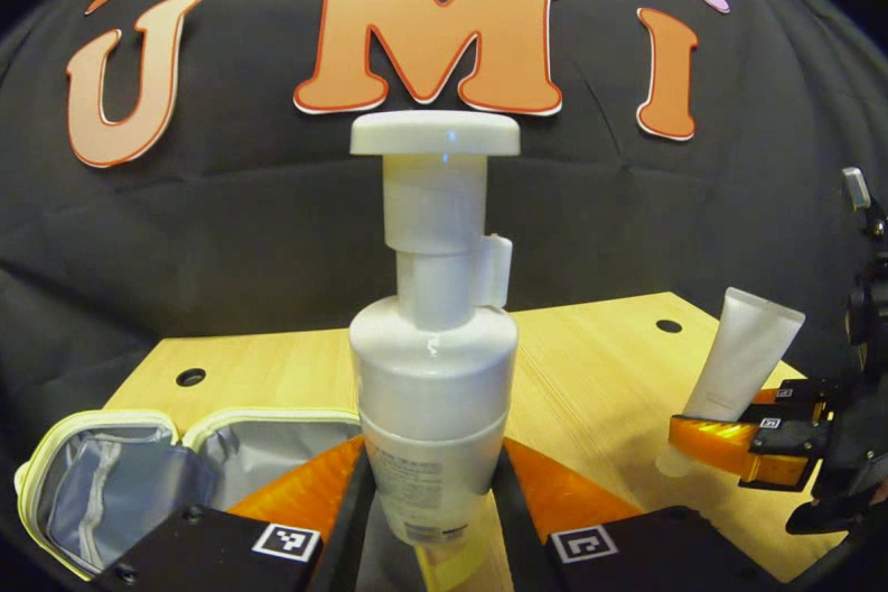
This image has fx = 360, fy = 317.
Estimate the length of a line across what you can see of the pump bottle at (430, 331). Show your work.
Real size ≈ 4.4 cm
Edges: (349, 331), (517, 333)
Apparent size = √((517 − 349)² + (333 − 331)²) = 168 px
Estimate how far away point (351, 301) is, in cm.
59.8
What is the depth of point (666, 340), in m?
0.56
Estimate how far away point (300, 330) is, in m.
0.61
